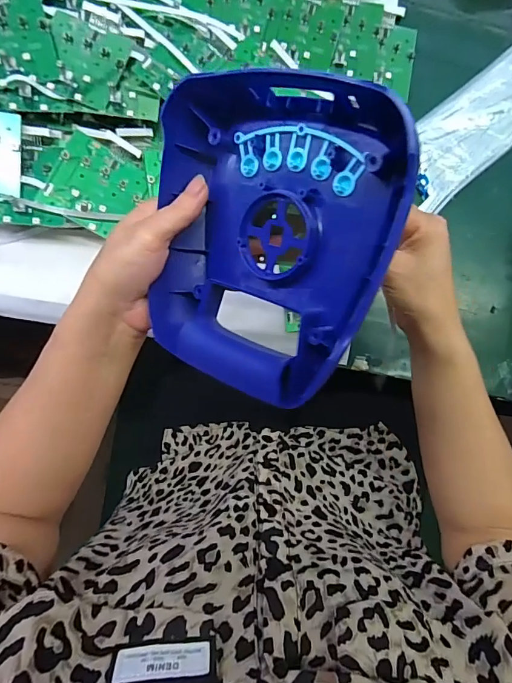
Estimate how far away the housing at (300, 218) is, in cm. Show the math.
Opposite edges: (287, 71), (287, 409)
True size ≈ 20.9 cm
Size in the image = 409 - 71 = 338 px
Focal length ≈ 420 px
Distance from the camera = focal length × true size / size in the image = 420 × 20.9 / 338 = 26.0 cm
